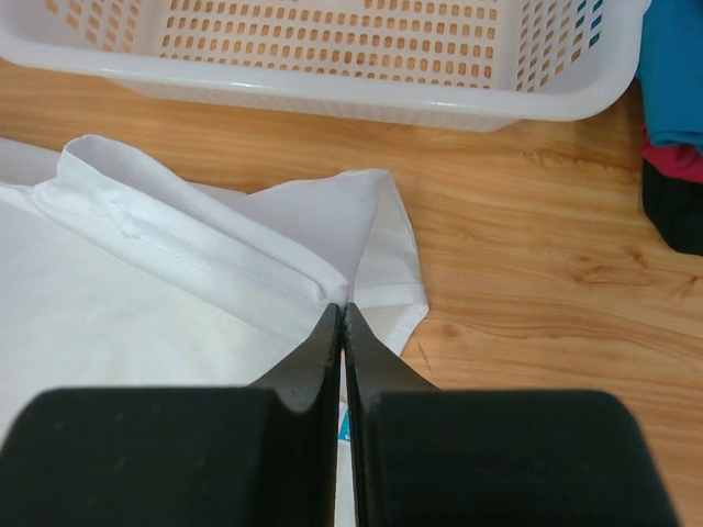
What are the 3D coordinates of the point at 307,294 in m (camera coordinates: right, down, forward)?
(-0.016, 0.014, 0.174)

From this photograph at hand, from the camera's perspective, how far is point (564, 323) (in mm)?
287

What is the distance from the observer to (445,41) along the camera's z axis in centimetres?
31.5

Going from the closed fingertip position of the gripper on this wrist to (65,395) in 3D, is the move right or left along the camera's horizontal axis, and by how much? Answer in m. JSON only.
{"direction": "left", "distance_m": 0.022}

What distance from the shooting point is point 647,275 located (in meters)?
0.29

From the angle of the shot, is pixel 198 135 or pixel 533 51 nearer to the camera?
pixel 533 51

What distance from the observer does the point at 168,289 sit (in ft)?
0.98

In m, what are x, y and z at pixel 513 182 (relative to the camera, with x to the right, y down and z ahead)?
(0.119, -0.056, 0.303)

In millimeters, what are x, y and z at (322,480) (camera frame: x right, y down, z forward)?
(-4, 33, 64)

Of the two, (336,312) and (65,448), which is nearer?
(65,448)

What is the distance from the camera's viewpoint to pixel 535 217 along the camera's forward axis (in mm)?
299

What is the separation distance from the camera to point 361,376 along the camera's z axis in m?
0.09

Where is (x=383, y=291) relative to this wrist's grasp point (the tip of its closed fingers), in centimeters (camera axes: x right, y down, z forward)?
(2.6, 0.0, 13.5)

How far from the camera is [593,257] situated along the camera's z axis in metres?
0.29

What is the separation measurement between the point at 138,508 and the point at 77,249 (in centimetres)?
33.3

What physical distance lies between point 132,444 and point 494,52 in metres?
0.35

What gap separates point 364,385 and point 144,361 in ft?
0.85

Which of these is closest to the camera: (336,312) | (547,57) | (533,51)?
(336,312)

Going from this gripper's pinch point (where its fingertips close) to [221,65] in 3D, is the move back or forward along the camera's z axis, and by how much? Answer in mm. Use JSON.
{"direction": "forward", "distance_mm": 64}

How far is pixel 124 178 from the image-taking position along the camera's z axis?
173 mm

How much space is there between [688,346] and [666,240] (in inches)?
2.84

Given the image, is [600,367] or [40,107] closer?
[600,367]

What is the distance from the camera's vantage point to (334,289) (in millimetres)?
173

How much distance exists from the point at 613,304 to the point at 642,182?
0.295ft

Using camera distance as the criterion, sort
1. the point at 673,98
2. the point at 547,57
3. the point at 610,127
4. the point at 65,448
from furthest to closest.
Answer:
the point at 610,127, the point at 547,57, the point at 673,98, the point at 65,448

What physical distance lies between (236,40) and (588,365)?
34.5cm

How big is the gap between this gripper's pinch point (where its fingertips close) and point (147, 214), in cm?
9.5
